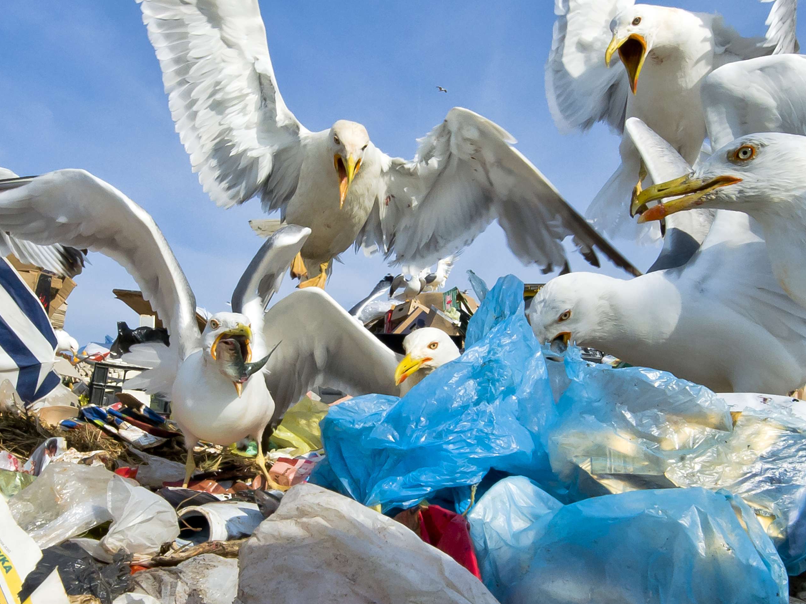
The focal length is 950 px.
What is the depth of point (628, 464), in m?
1.008
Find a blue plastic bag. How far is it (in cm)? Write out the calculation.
Location: (449, 417)
Edges: (333, 489), (543, 358)
Span in pixels = sqrt((543 - 333)^2 + (489 - 358)^2) = 248 px
Physical span ≈ 28.0 cm
Depth = focal length * physical span / span in pixels = 950 * 28.0 / 248 = 107.3 cm
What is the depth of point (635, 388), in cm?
108.4
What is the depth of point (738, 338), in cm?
147.3
